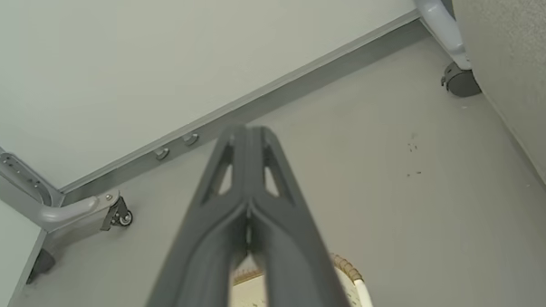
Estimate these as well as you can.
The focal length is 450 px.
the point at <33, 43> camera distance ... 81.7 cm
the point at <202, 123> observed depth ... 97.1 cm
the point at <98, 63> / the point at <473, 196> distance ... 69.9 cm
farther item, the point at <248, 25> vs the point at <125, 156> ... the point at <125, 156>
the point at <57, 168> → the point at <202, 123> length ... 38.2 cm
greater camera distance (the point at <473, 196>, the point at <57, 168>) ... the point at <57, 168>
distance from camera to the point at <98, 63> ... 85.8 cm
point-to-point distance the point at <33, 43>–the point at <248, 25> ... 42.7 cm
